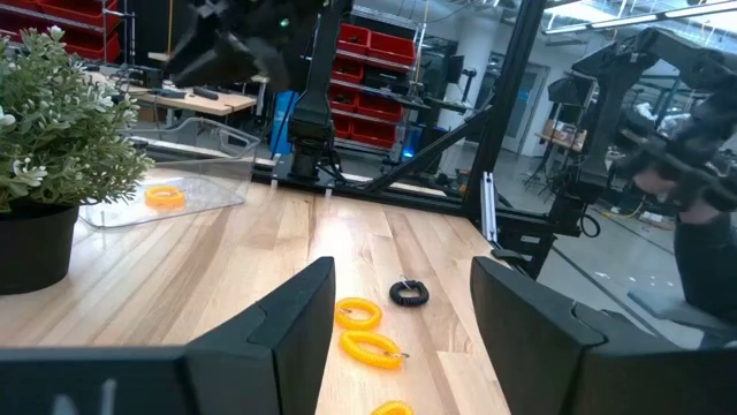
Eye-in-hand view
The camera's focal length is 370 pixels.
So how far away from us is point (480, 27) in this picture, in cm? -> Approximately 410.9 cm.
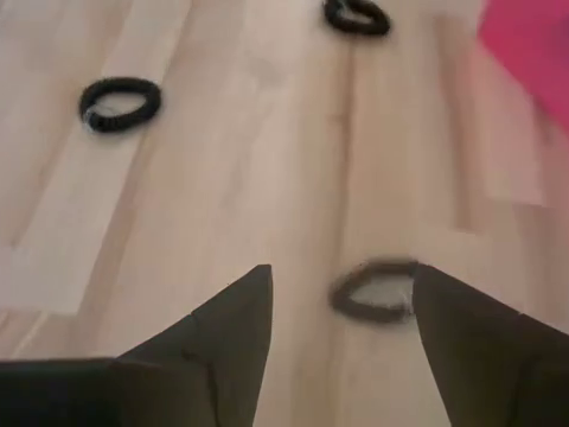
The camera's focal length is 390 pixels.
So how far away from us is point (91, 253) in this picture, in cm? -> Approximately 22.6 cm.
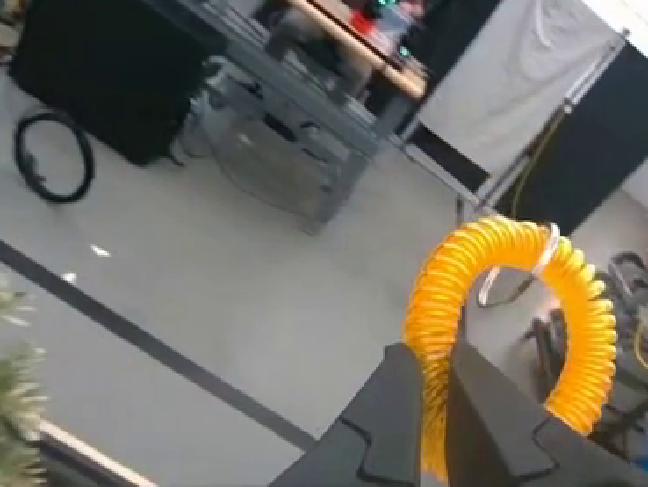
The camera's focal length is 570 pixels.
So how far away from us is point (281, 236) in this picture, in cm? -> Approximately 250.9 cm.
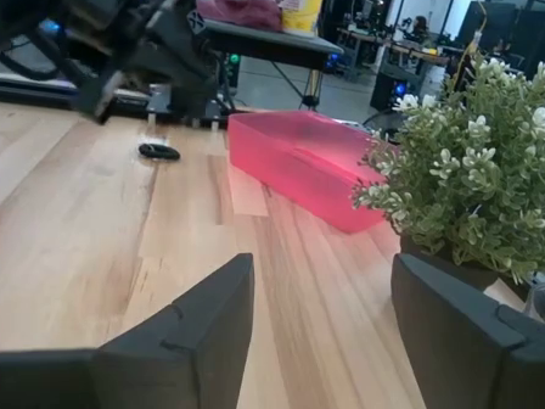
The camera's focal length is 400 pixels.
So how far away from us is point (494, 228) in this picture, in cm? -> Approximately 24.2 cm.
